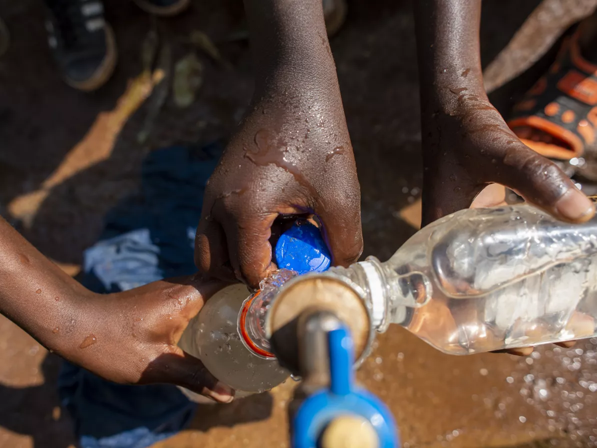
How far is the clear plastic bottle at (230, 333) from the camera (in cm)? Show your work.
Endpoints: (236, 283), (236, 398)
Physical size: about 6.3 cm
Apparent size = 398 - 283 = 115 px
Focal length: about 750 px
Distance = focal length * physical size / apparent size = 750 * 6.3 / 115 = 41.1 cm
